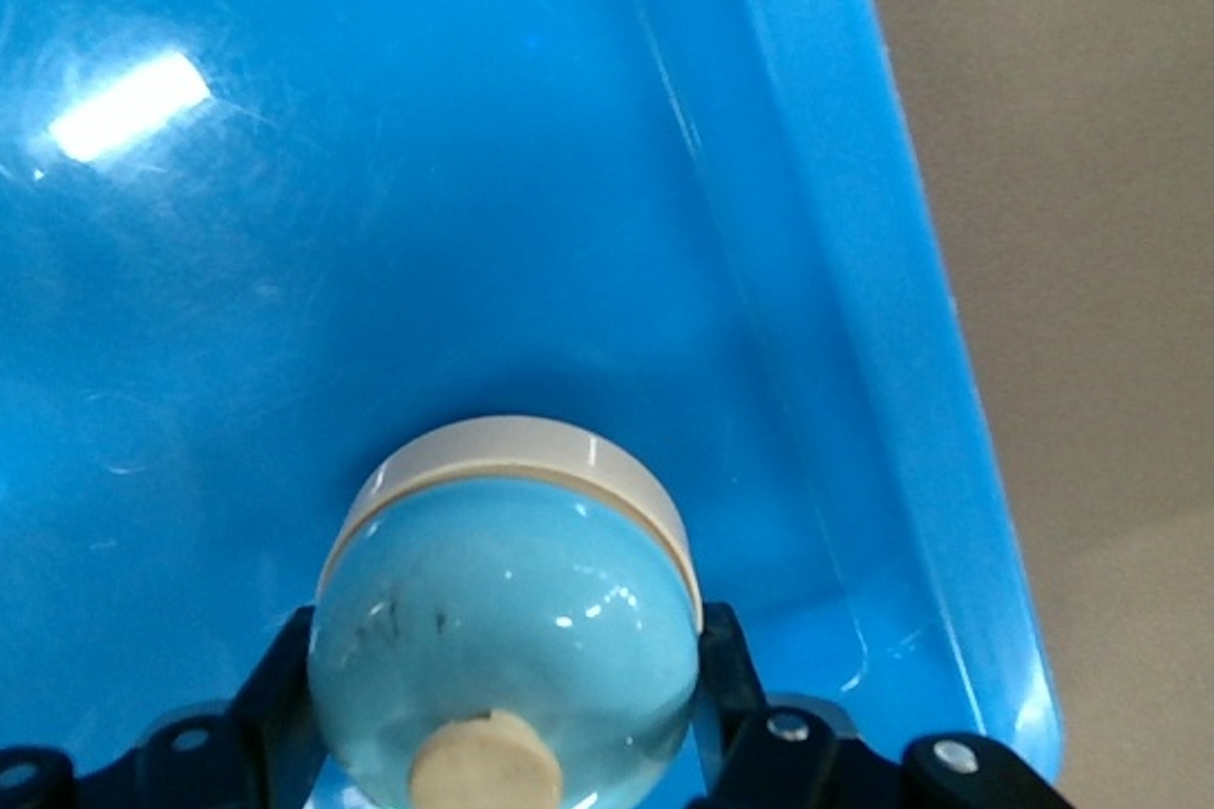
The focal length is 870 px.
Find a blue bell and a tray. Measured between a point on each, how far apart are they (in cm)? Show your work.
Blue bell: pixel (508, 646), depth ≈ 11.5 cm
Tray: pixel (922, 345), depth ≈ 11.7 cm
Offset across the image ≈ 6.9 cm
Depth offset = 11.7 - 11.5 = 0.2 cm
Total distance = sqrt(offset across the image^2 + depth offset^2) = sqrt(6.9^2 + 0.2^2) = 6.9 cm
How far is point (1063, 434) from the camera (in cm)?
15.9
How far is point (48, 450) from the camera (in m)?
0.159
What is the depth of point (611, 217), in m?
0.141
